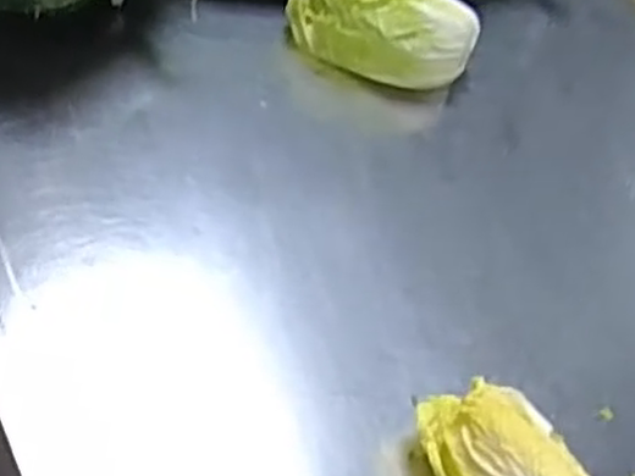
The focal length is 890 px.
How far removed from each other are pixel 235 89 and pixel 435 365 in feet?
1.077

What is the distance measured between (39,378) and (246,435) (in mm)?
168

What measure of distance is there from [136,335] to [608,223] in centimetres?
44.7

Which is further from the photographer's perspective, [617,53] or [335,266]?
[617,53]

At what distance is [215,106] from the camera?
859mm

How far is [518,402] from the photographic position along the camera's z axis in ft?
2.269

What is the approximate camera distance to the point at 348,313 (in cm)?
77.4

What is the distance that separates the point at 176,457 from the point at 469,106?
470 millimetres

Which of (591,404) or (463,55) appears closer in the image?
(591,404)

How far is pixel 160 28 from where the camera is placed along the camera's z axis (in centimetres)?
89.1

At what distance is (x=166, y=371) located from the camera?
2.303ft

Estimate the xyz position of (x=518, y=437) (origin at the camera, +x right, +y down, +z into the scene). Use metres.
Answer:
(0.141, 0.144, 0.657)

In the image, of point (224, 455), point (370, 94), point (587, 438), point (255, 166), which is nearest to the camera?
point (224, 455)

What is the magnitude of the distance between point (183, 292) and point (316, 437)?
0.537 feet

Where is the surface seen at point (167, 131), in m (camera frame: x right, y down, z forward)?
(-0.141, -0.100, 0.830)

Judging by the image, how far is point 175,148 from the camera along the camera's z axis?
0.820m

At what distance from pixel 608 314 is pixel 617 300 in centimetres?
1.6

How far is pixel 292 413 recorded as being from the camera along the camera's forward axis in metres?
0.711

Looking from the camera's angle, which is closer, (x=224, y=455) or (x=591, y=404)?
(x=224, y=455)

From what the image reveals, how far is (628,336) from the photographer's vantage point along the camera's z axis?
80.4 centimetres

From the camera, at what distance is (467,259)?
0.829 metres

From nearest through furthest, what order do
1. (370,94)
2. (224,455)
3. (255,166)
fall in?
(224,455) < (255,166) < (370,94)

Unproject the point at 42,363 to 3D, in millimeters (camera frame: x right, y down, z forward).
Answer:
(-213, 96, 660)
